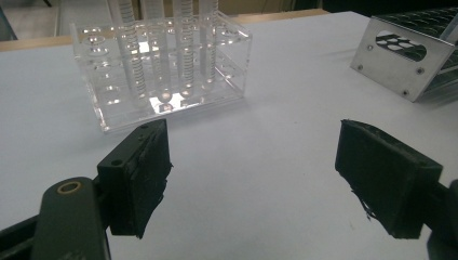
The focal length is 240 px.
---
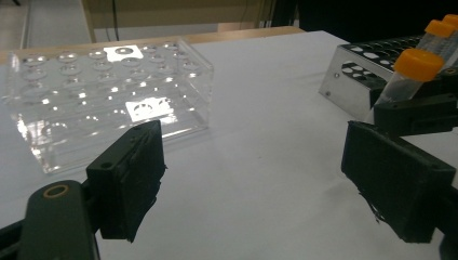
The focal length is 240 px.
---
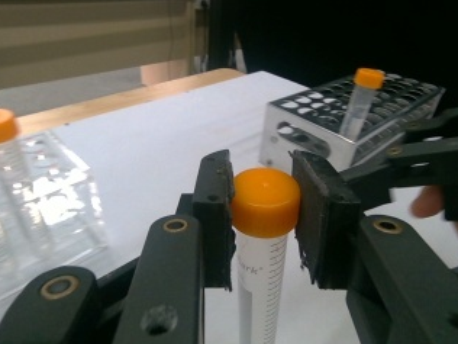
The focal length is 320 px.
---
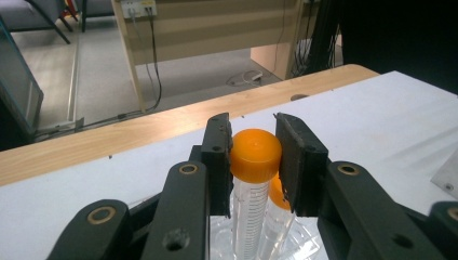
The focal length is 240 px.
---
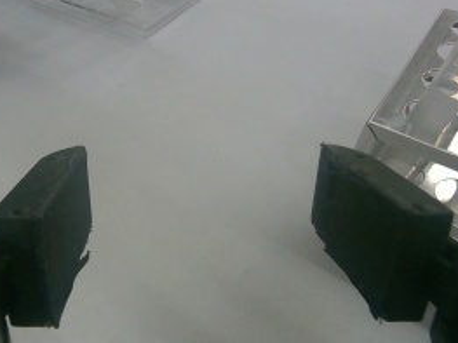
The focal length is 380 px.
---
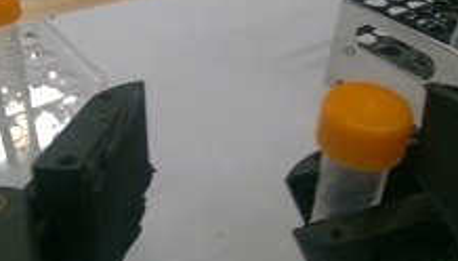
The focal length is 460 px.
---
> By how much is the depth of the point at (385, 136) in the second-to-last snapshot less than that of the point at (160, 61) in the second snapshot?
0.064 metres
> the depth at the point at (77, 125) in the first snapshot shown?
0.223 metres
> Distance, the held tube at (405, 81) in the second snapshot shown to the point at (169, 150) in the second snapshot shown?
0.196 metres
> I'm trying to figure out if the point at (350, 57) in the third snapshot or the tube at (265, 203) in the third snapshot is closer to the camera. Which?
the tube at (265, 203) in the third snapshot
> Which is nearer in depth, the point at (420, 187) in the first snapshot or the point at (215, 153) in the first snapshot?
the point at (420, 187) in the first snapshot
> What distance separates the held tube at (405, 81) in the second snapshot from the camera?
0.138 metres
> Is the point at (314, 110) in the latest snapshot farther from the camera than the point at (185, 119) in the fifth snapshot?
yep
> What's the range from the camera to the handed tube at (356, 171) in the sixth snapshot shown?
0.108 metres
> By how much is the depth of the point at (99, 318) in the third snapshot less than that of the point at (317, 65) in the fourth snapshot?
1.418 metres
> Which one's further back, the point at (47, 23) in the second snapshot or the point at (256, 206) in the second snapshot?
the point at (47, 23) in the second snapshot
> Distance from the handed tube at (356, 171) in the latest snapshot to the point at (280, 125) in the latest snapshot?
0.216 metres
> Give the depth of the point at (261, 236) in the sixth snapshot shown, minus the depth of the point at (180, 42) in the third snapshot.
-1.517 metres
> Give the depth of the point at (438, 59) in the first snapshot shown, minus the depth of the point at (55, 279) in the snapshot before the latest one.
0.186 metres
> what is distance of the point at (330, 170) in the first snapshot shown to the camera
0.201 metres
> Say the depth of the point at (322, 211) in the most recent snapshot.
0.122 metres
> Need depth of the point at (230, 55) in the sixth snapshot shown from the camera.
0.395 metres
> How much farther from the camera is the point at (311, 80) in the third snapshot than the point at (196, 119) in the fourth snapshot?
0.870 metres
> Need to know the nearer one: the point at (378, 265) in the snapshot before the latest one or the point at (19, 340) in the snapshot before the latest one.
the point at (378, 265) in the snapshot before the latest one
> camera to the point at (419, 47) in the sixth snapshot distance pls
0.294 metres
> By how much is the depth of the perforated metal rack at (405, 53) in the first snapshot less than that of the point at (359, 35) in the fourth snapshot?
0.954 metres
